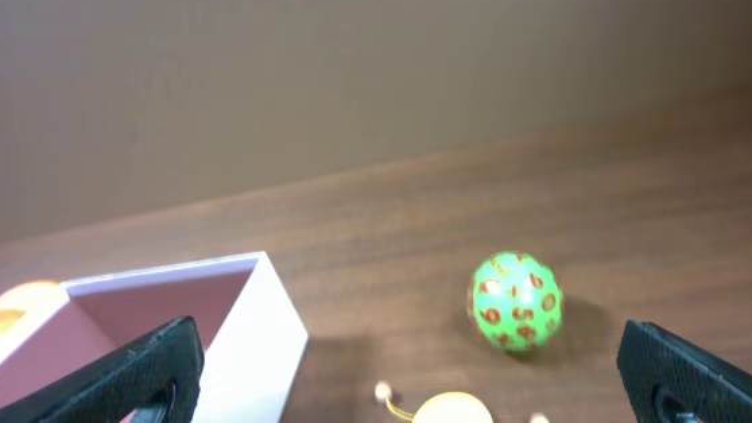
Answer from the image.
Compared with the jaws, the green ball at x=514, y=290 is off to the right.
The approach depth from the fingertips to the green ball at x=514, y=290 is about 15.4 cm.
